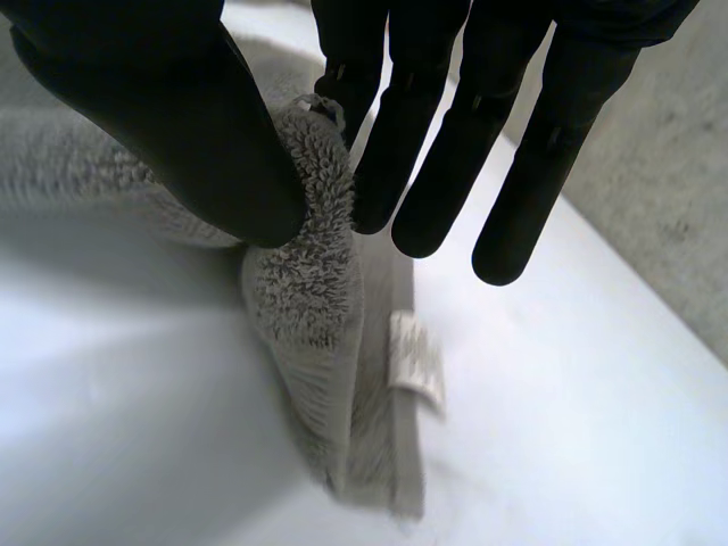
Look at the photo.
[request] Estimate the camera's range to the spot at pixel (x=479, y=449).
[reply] ~24.3 cm
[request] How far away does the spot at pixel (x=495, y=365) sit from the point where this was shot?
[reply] ~28.6 cm
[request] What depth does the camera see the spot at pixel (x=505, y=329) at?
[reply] ~31.3 cm
